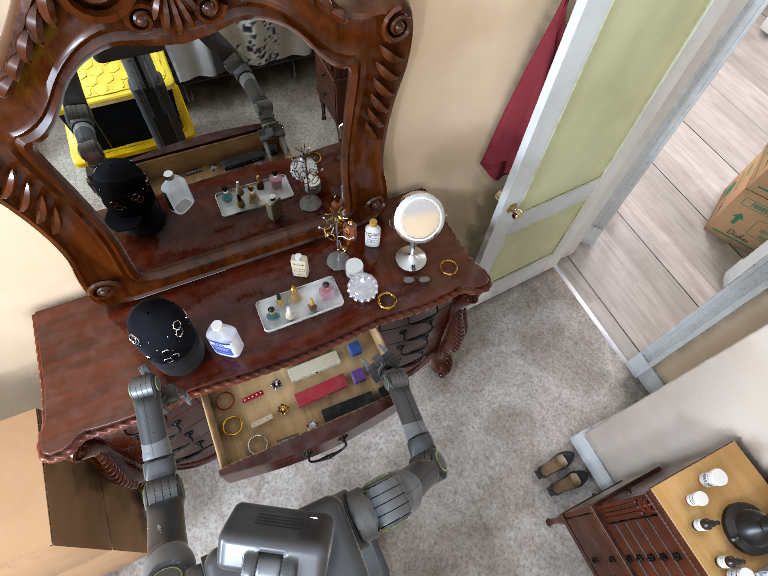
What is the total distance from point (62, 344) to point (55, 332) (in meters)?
0.058

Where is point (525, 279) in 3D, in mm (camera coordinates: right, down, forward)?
(868, -52, 3011)

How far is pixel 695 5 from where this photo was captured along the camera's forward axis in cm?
159.4

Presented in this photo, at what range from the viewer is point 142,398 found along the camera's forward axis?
4.352 ft

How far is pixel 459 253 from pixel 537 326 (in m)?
1.183

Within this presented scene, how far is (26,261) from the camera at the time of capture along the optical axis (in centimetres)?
154.4

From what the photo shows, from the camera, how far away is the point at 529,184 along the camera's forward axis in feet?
6.581

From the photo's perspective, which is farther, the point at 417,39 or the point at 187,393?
the point at 187,393

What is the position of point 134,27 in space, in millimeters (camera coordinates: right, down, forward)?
(-520, -543, 1022)

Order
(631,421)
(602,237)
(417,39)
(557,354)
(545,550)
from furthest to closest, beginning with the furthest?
1. (602,237)
2. (557,354)
3. (545,550)
4. (631,421)
5. (417,39)

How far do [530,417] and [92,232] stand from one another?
2.187 metres

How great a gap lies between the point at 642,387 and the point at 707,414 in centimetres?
112.6

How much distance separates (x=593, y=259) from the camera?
10.345 feet

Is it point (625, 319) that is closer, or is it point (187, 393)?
point (187, 393)

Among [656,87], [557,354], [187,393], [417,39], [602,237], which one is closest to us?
[417,39]

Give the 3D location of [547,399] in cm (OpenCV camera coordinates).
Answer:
(89.0, 60.7, 266.9)

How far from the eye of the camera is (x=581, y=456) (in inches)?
99.00

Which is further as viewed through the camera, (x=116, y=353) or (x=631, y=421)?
(x=631, y=421)

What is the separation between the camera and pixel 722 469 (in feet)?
4.963

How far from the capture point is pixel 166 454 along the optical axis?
130.6 cm

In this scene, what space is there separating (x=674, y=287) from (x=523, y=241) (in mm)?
1269

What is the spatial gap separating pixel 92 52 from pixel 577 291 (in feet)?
8.981

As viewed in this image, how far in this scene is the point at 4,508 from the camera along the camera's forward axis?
1.519 m
